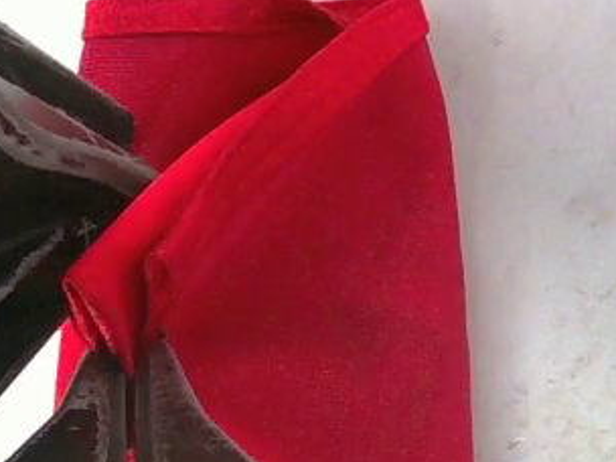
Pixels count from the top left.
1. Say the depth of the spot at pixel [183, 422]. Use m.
0.104
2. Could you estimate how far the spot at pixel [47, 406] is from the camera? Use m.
0.202
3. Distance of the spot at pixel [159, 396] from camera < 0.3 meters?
yep
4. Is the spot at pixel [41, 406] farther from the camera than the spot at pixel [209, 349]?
yep
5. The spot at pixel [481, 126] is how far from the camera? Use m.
0.168
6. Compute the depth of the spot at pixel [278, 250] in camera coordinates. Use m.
0.155
